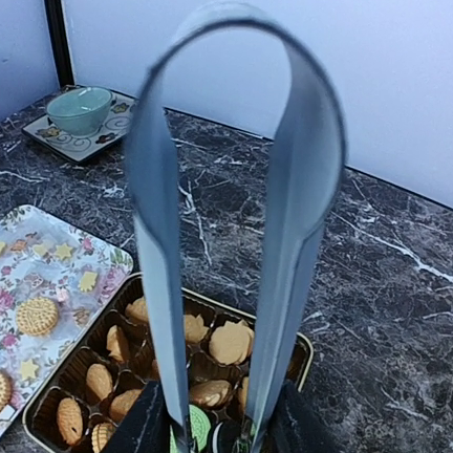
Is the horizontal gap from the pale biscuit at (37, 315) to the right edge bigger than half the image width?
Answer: yes
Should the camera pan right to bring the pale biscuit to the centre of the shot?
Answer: no
